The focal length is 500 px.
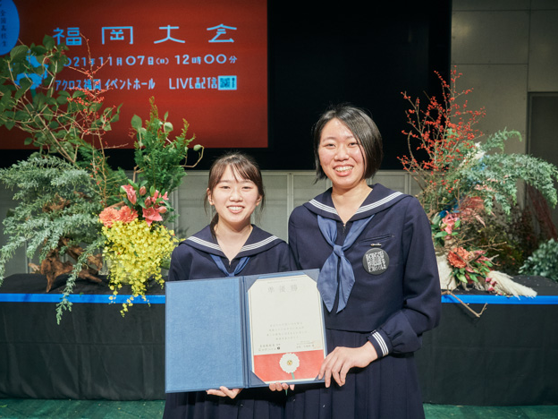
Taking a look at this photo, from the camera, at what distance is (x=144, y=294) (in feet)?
9.80

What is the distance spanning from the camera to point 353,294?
5.27 ft

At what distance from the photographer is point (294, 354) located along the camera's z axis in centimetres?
156

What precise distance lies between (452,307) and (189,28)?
3.99 meters

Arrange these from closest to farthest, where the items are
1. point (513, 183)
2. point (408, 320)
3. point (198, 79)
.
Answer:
point (408, 320)
point (513, 183)
point (198, 79)

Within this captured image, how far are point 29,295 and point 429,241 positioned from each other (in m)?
2.48

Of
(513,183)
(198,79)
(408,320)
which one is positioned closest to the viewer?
(408,320)

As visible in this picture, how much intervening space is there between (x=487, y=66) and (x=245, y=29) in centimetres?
281

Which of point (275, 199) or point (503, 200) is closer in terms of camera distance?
point (503, 200)

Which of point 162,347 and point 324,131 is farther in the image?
point 162,347

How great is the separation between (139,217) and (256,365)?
1671 millimetres

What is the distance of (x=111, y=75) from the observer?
17.8ft

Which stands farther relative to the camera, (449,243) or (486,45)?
(486,45)

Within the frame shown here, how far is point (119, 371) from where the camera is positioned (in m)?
3.05

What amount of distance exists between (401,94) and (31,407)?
445 cm

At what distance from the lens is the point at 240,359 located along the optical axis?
5.18 ft

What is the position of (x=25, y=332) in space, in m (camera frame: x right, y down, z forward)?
(-1.55, 0.75, 3.05)

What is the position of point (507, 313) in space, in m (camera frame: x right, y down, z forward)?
(1.33, 0.61, 2.95)

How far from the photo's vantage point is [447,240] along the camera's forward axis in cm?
299

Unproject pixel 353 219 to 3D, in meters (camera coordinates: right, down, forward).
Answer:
(0.24, 0.03, 1.63)

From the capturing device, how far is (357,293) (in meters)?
1.60

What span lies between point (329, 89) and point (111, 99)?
2.38 m

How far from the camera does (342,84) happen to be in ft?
18.0
